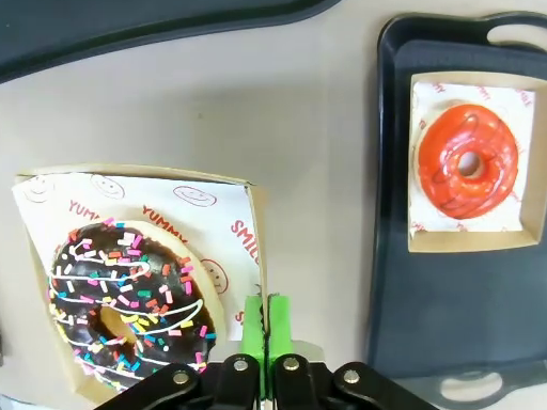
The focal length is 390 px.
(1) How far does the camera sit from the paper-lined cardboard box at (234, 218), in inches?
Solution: Around 5.7 inches
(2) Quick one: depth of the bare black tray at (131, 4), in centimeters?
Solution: Around 29.4 centimeters
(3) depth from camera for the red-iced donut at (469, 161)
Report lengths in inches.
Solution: Around 11.2 inches
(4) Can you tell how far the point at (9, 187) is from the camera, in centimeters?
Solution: Around 36.0 centimeters
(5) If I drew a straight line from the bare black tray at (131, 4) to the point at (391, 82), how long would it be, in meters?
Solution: Around 0.233 meters
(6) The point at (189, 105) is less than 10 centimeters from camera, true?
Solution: No
